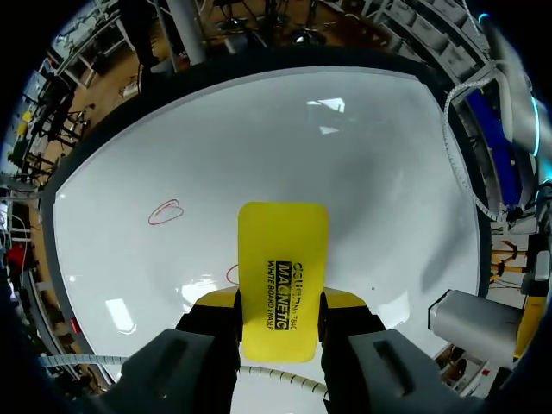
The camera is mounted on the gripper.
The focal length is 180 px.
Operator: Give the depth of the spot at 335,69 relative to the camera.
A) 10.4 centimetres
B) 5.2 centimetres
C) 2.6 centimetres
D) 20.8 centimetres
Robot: D) 20.8 centimetres
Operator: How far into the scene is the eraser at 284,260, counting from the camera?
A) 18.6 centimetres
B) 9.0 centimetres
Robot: B) 9.0 centimetres
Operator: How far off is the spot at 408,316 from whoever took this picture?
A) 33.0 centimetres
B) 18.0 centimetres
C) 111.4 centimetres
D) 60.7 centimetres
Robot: B) 18.0 centimetres
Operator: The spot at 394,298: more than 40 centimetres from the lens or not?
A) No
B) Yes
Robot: A) No
